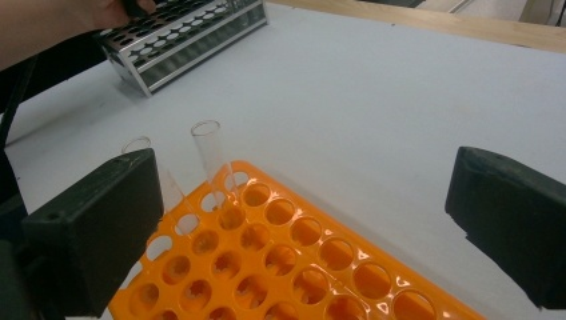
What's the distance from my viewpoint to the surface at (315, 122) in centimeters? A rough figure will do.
31 centimetres
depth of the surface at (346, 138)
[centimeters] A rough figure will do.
29 centimetres
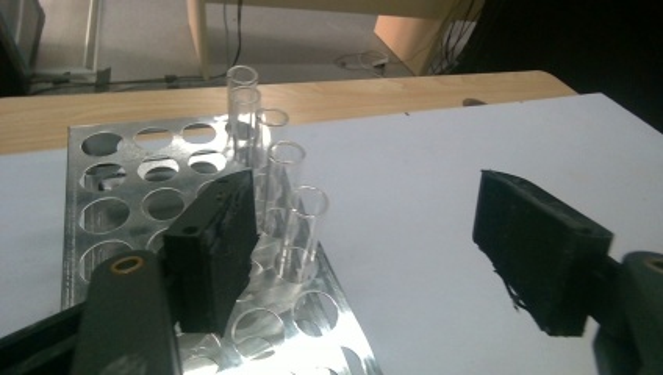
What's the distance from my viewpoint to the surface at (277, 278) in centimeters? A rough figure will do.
14 centimetres
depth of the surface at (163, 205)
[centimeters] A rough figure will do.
16 centimetres
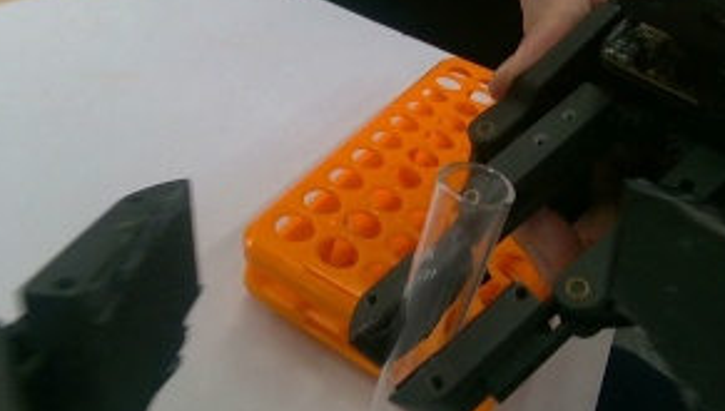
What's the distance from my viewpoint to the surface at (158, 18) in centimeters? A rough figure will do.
45 centimetres
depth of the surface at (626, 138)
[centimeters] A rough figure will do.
15 centimetres
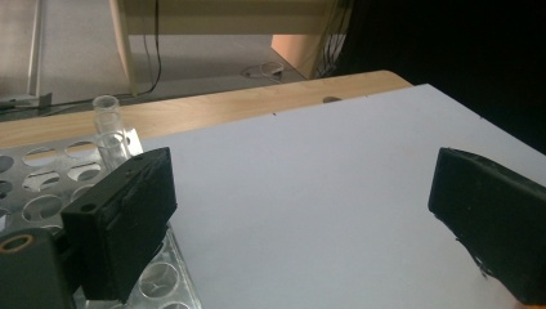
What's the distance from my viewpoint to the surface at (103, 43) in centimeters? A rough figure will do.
195 centimetres
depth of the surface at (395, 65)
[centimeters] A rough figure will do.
138 centimetres
